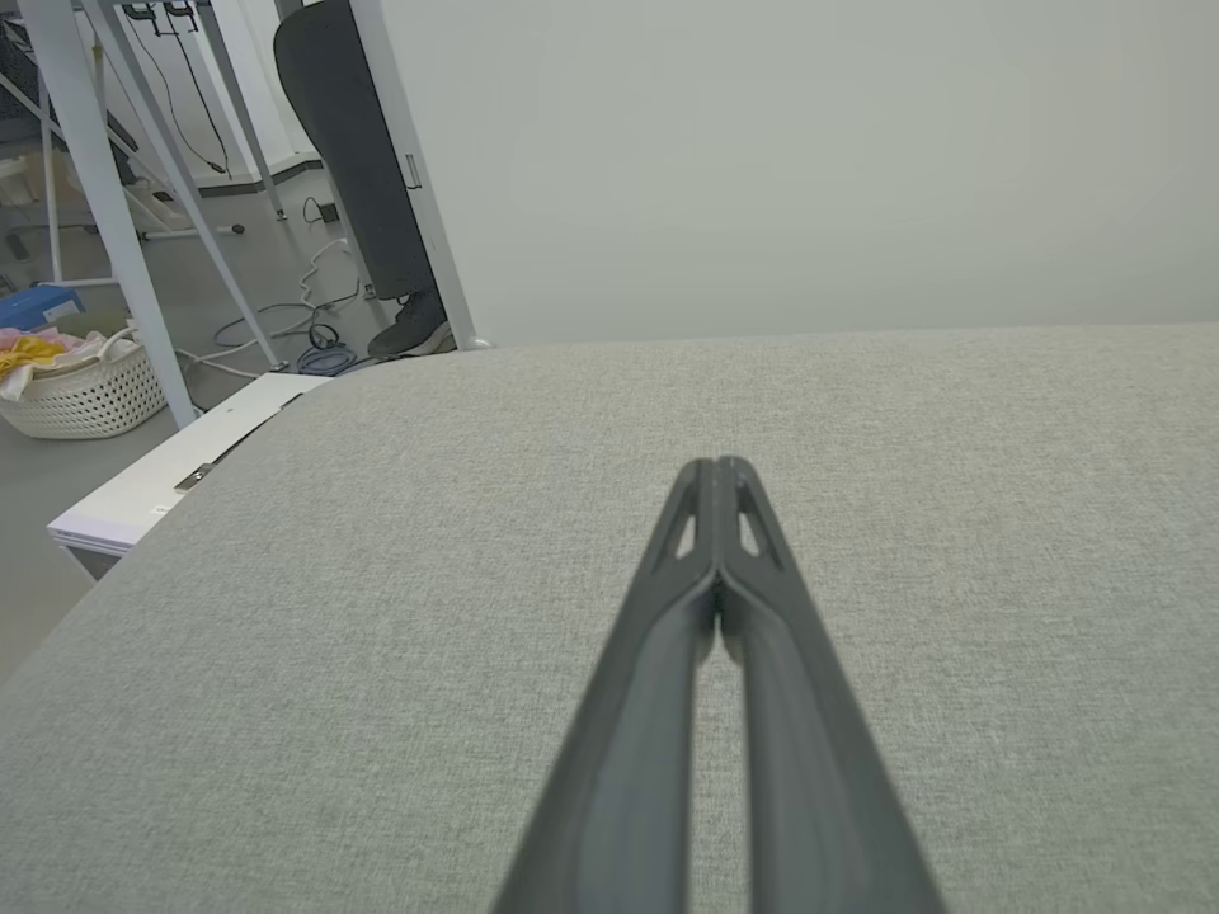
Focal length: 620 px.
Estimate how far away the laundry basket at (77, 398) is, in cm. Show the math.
Real size ≈ 13.6 cm
Edges: (64, 368), (93, 437)
Size in the image = √((93 - 64)² + (437 - 368)²) = 75 px
Distance from the camera = focal length × real size / size in the image = 620 × 13.6 / 75 = 112.4 cm
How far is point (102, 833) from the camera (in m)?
0.205
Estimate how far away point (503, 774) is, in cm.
21.5
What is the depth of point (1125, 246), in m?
0.636
